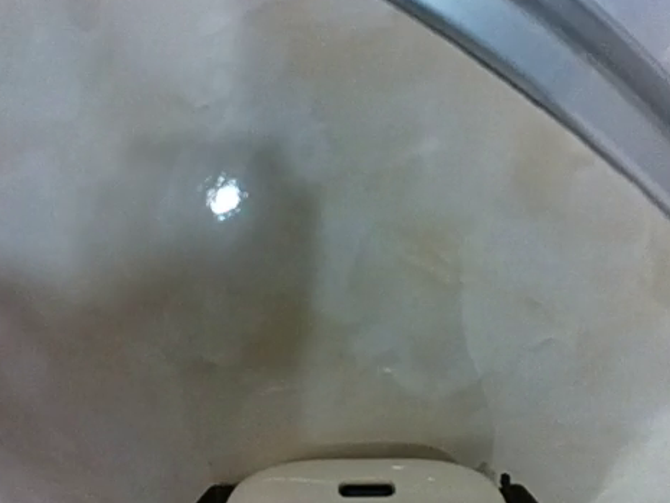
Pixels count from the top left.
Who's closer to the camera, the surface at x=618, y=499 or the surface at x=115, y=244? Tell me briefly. The surface at x=115, y=244 is closest.
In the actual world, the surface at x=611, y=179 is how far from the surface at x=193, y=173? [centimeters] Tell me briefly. About 6.9 cm apart.
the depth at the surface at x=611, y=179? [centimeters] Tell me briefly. Close to 7.4 cm.
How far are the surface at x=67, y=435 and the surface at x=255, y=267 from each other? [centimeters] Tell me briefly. 5.7 cm
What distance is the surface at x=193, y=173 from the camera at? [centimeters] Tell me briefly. I'd say 7.2 cm.
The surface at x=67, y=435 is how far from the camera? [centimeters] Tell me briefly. It's about 8.7 cm away.
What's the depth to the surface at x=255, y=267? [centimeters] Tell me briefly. That's 7.7 cm.
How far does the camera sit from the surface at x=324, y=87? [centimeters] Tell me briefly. That's 6.8 cm.
